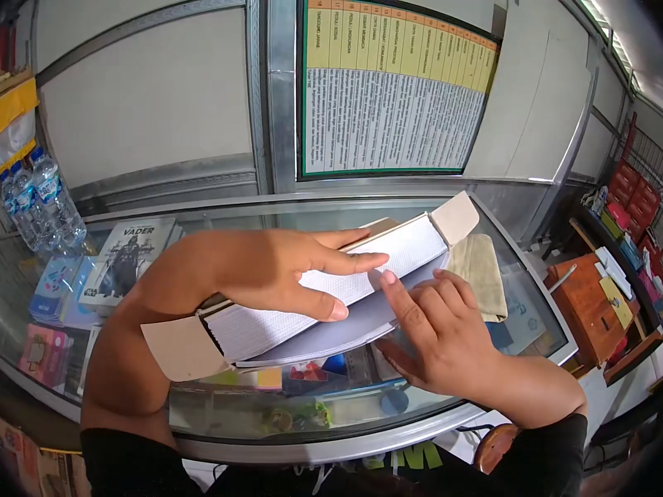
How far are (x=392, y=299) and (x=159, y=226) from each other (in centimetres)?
44.4

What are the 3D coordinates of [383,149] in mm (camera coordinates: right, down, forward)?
(240, -446, 1081)

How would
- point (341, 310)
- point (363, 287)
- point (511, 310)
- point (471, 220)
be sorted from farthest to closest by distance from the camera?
point (511, 310) → point (471, 220) → point (363, 287) → point (341, 310)

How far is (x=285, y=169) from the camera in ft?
3.316

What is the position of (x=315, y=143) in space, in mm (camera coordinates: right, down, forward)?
(-64, -433, 987)

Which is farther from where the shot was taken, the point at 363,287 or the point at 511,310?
the point at 511,310

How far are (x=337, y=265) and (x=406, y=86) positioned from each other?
0.997 meters

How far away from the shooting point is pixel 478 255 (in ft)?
1.175

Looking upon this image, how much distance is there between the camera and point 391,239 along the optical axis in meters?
0.237

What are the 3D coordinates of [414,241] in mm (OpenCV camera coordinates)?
(83, -7, 244)

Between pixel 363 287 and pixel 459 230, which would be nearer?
pixel 363 287

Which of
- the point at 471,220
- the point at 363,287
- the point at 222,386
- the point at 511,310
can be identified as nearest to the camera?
the point at 363,287

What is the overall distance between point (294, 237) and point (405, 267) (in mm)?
111

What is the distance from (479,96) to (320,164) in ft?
2.820

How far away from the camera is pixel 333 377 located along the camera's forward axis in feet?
1.215

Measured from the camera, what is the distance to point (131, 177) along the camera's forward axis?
0.909 m

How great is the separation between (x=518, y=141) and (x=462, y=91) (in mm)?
566

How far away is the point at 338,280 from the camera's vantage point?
202 millimetres

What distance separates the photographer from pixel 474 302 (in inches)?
7.59

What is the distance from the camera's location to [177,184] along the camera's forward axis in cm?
100.8

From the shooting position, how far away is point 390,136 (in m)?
1.030

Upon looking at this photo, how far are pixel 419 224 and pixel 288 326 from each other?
164 mm
